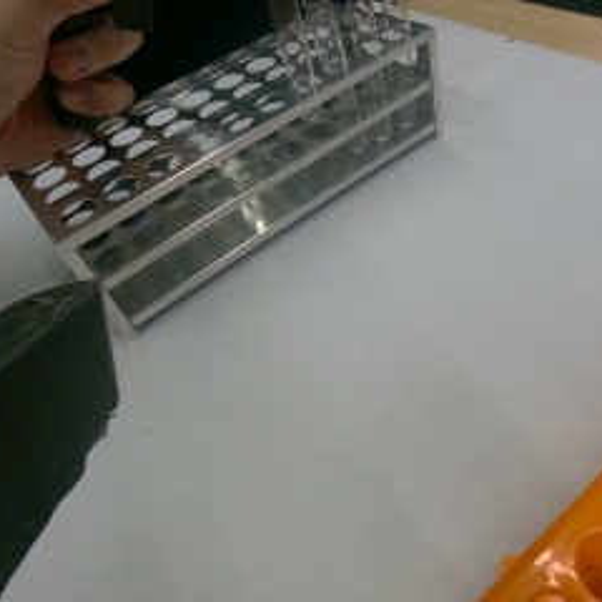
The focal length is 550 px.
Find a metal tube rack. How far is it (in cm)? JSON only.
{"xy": [196, 171], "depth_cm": 27.4}
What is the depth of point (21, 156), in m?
0.296
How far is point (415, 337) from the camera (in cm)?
26.4
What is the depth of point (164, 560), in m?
0.214
